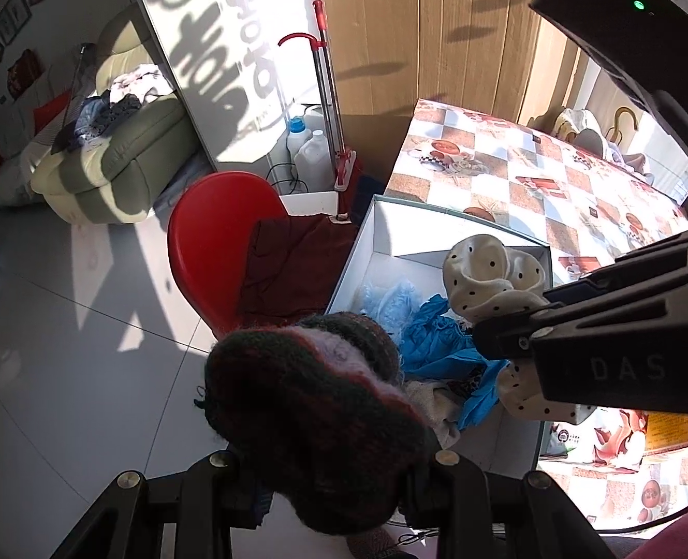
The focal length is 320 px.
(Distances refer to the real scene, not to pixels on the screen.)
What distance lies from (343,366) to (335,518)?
0.040 meters

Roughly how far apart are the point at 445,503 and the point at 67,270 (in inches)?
75.88

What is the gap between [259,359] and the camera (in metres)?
0.065

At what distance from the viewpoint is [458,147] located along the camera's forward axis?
0.537m

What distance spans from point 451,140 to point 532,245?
0.335 metres

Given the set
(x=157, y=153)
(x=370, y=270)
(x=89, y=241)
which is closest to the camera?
(x=370, y=270)

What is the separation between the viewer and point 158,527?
5.3cm

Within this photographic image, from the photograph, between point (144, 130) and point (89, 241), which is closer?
point (144, 130)

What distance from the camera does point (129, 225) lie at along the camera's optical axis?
1.325 metres

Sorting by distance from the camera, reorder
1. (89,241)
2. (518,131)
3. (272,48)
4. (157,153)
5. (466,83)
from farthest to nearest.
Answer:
(89,241) > (157,153) > (272,48) > (466,83) > (518,131)

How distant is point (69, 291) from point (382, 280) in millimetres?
1616

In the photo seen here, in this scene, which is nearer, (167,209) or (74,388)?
(74,388)

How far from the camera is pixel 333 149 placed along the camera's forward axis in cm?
99.0

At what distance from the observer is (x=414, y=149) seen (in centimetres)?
53.3

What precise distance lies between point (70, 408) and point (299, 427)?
1430mm

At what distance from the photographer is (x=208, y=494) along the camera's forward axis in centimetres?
5.6

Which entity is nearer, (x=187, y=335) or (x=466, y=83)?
(x=466, y=83)

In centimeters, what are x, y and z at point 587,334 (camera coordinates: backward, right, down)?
(-5.7, 5.6, 1.0)

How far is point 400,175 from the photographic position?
1.630 feet

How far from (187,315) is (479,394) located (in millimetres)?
1045

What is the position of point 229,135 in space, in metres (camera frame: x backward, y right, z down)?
(-1.025, -0.408, -0.534)

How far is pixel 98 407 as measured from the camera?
33.78 inches

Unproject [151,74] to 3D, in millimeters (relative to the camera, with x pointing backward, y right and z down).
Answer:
(-1011, -829, -954)
